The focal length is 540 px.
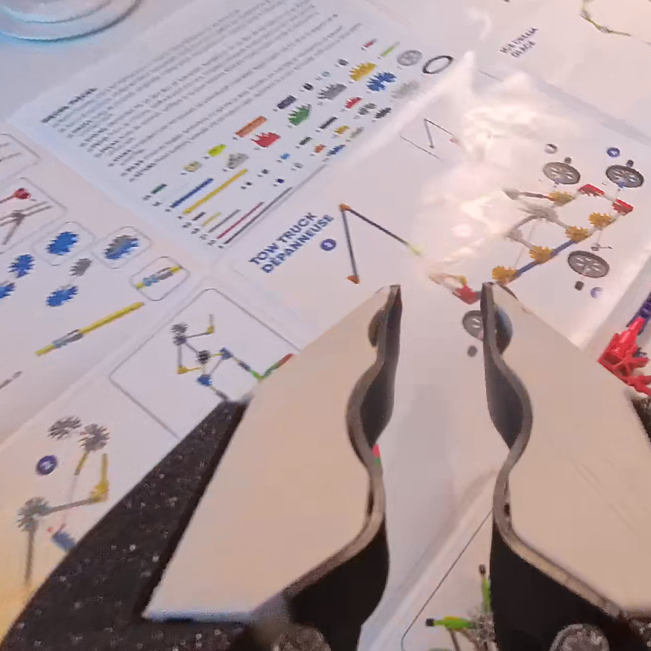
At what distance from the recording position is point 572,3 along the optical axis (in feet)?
1.011

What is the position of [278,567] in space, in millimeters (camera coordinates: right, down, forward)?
(-5, 30, 70)

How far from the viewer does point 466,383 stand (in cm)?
19.7

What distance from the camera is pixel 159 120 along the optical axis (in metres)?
0.302

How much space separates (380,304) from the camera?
12.7 cm

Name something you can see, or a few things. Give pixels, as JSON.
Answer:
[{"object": "red connector", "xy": [621, 359]}]

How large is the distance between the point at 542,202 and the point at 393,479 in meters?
0.145

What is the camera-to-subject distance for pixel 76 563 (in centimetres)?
7.6

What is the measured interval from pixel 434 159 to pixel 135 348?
0.156 metres

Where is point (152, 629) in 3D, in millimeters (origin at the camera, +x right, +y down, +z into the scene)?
(-18, 35, 66)

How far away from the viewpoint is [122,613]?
69 mm

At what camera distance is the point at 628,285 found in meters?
0.206

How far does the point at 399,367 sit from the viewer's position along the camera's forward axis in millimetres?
206
